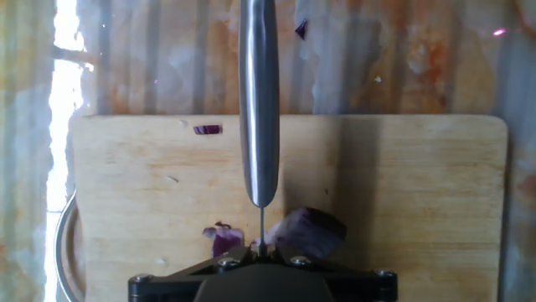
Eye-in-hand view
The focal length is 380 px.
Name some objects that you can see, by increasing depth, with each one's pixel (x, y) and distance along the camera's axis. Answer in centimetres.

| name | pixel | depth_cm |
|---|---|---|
| wooden cutting board | [420, 198] | 29.0 |
| red onion piece | [296, 213] | 29.1 |
| red onion piece | [207, 129] | 29.2 |
| red onion piece | [224, 237] | 30.0 |
| red onion piece | [301, 30] | 30.2 |
| round metal bowl | [69, 251] | 32.7 |

